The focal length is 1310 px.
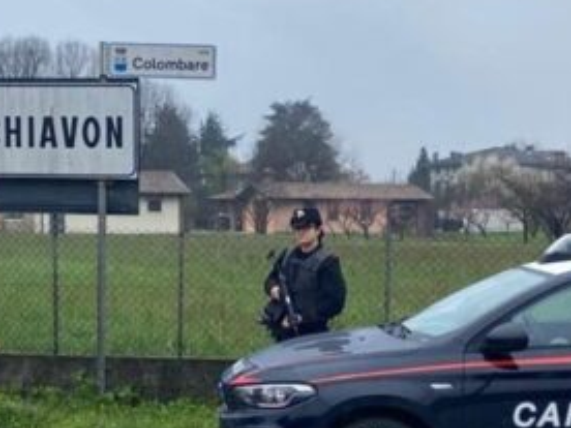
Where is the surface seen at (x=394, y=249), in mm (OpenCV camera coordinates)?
(993, 322, 11998)

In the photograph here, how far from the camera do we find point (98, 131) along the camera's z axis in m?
11.0

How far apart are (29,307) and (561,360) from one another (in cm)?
1208

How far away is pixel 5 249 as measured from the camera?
16345 mm

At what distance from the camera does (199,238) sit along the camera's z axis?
14.2 meters

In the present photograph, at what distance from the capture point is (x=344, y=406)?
279 inches

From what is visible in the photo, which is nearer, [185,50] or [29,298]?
[185,50]

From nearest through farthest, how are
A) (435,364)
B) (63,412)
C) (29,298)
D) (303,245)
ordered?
(435,364)
(303,245)
(63,412)
(29,298)

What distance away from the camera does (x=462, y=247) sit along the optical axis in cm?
1614

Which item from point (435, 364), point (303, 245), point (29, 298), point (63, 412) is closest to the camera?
point (435, 364)

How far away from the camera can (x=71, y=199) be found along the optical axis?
11.1 meters

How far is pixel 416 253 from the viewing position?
49.4 feet

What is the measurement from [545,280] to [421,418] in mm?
1070

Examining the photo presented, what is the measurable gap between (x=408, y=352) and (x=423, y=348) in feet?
0.27

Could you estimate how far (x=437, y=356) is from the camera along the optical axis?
7153 millimetres

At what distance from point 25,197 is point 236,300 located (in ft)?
20.2

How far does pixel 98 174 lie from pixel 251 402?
4213mm

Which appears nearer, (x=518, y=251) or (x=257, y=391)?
(x=257, y=391)

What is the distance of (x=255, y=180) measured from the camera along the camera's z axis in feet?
251

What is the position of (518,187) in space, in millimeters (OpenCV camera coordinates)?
(6435, -741, 36316)

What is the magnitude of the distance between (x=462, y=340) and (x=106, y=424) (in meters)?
3.66

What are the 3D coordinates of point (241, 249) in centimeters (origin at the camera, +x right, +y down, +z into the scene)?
(-58, 46, 1723)

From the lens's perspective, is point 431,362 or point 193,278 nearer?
point 431,362
